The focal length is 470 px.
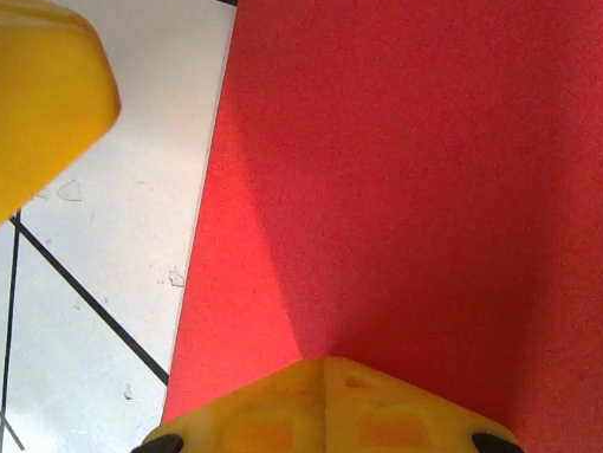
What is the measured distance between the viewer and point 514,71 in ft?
0.216

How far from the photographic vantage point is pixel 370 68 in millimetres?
80

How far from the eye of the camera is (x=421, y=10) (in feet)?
0.239

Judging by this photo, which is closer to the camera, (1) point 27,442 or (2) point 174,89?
(2) point 174,89

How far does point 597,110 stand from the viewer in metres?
0.060

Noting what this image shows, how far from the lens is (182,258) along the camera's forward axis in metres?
0.120

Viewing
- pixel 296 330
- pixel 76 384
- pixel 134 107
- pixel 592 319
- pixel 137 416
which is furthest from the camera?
pixel 76 384

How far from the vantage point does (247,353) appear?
11.0 cm

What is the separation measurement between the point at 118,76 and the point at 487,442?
0.396 ft

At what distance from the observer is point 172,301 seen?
0.126 meters

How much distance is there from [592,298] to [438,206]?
0.026 meters

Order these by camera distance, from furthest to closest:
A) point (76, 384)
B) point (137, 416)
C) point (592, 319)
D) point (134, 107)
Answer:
point (76, 384)
point (137, 416)
point (134, 107)
point (592, 319)

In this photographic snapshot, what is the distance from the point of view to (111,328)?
147 mm

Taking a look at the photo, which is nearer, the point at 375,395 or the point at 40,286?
the point at 375,395

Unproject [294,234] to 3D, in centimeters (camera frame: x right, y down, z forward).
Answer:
(-0.1, 0.2, 9.6)

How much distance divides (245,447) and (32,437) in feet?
0.565

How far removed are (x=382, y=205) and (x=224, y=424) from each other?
0.143 feet

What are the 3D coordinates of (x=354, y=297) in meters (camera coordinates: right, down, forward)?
(0.010, 0.013, 0.089)

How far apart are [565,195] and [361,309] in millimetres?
41

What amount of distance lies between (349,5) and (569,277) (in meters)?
0.057

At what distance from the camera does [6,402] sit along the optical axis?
214 millimetres

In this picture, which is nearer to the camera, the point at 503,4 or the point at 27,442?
the point at 503,4

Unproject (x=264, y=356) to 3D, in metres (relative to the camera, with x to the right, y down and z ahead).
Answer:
(-0.008, 0.029, 0.106)
